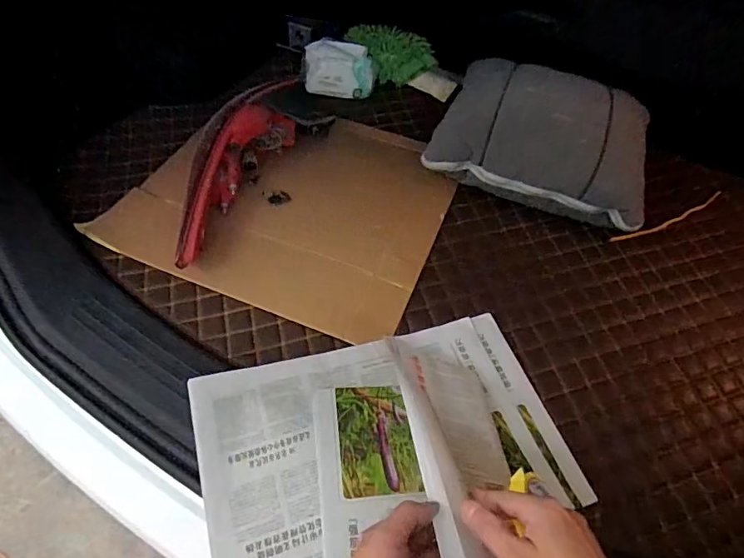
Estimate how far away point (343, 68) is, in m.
0.94
